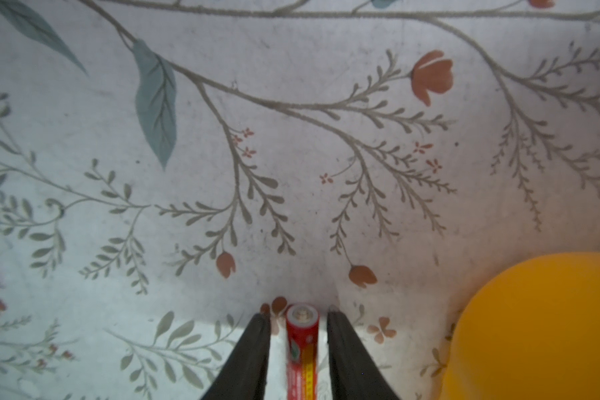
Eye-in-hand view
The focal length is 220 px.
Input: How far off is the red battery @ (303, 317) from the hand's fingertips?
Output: 0.7 centimeters
